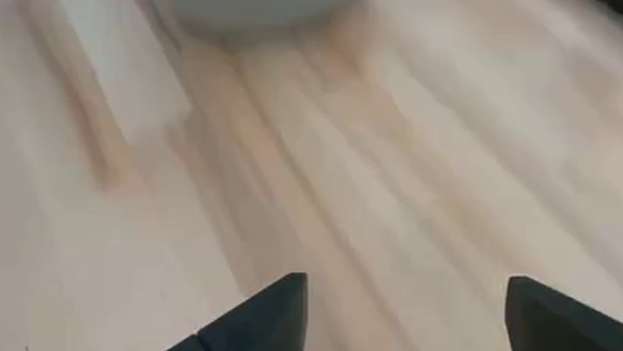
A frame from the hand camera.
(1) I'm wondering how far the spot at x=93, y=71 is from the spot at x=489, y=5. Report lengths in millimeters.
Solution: They're about 252 millimeters apart.
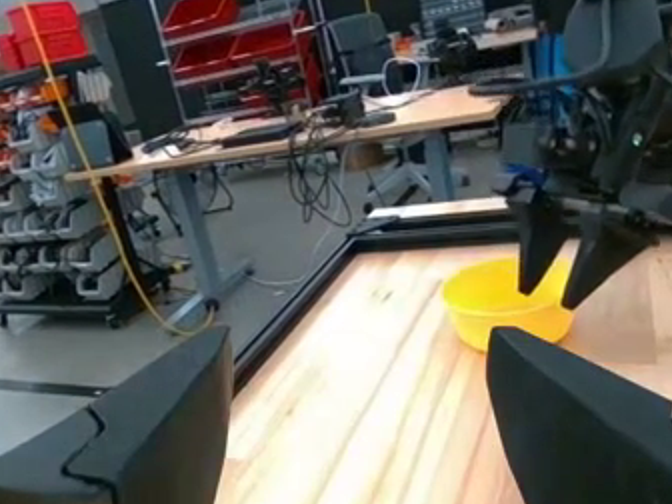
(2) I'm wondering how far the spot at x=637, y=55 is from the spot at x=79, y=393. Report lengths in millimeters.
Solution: They're about 2524 millimeters apart.
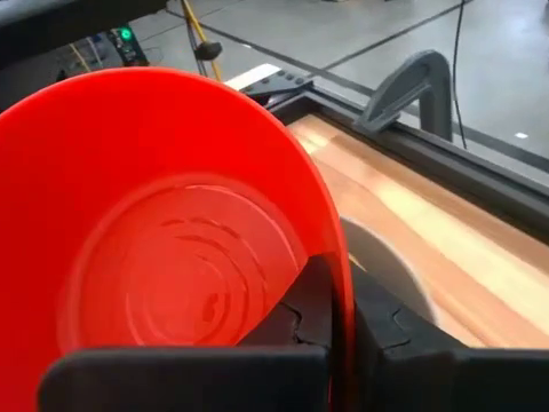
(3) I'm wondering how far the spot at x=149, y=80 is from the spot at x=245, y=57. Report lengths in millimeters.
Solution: They're about 3472 millimeters apart.
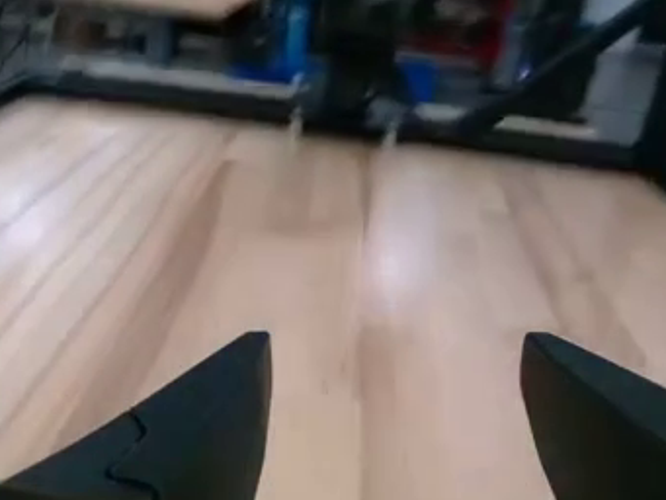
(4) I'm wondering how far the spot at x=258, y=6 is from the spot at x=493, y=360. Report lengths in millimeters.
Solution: They're about 2386 millimeters apart.
